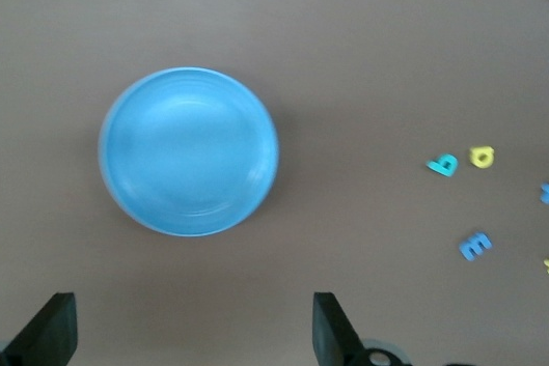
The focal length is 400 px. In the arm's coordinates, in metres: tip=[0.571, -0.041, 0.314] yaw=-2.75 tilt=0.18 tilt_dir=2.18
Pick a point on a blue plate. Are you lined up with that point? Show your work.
Blue plate: pixel (189, 140)
Going straight down, the gripper lands at: (201, 133)
Offset right in the picture ≈ -0.015 m
Offset up in the picture ≈ -0.007 m
Picture right, in the arm's axes = (cos(yaw), sin(yaw)) = (cos(-2.75), sin(-2.75)) = (-0.924, -0.382)
Picture up, in the arm's axes = (-sin(yaw), cos(yaw)) = (0.382, -0.924)
Move = offset right · picture right + offset up · picture up = -0.015 · (-0.924, -0.382) + (-0.007) · (0.382, -0.924) = (0.011, 0.012) m
Goal = tip + move = (0.571, -0.041) + (0.011, 0.012) = (0.582, -0.029) m
Distance to move = √(0.011² + 0.012²) = 0.016 m
Lined up (within 0.02 m)? 0.016 < 0.02, so yes
